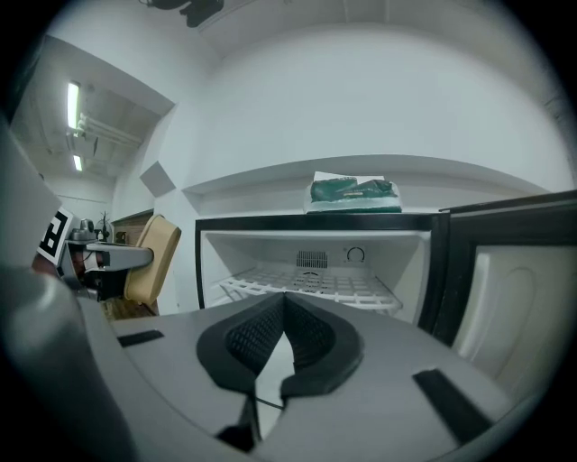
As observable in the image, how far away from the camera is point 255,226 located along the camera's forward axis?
20.5cm

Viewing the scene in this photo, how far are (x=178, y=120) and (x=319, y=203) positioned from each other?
1.09 metres

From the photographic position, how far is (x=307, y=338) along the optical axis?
0.07 meters

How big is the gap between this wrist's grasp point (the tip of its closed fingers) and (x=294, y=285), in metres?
0.20

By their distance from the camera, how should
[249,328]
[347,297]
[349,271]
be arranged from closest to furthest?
[249,328], [347,297], [349,271]

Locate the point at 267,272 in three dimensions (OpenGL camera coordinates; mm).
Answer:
(-62, -133, -386)

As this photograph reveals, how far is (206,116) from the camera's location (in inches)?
26.45

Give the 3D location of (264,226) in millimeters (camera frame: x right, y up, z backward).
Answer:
(-35, 1, -200)

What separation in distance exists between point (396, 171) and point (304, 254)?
51.3 cm

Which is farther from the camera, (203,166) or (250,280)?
(203,166)

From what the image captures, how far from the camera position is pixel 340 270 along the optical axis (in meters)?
0.35

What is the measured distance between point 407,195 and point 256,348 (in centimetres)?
67.1

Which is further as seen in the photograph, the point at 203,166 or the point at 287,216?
the point at 203,166

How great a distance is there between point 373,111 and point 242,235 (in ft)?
2.08

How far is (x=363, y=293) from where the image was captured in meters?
0.22

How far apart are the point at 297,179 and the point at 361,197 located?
45.5 cm

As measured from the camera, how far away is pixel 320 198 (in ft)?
0.75

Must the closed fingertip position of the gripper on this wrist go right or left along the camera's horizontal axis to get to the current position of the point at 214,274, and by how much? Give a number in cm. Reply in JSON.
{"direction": "left", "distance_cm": 15.6}

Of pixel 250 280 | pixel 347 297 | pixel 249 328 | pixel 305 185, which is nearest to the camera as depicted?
pixel 249 328

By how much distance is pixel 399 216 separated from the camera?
140mm

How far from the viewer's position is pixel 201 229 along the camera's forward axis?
0.815ft

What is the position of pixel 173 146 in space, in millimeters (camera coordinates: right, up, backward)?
(-708, 501, -616)

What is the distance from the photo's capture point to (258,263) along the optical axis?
431 millimetres

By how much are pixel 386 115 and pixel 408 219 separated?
0.52 meters

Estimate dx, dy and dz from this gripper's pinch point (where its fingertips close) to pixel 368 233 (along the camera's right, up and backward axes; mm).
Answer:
(105, 46, -47)

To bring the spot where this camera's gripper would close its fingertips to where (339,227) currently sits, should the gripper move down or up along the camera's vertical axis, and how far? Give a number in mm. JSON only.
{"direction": "up", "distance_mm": 53}

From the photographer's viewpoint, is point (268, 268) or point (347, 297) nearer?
point (347, 297)
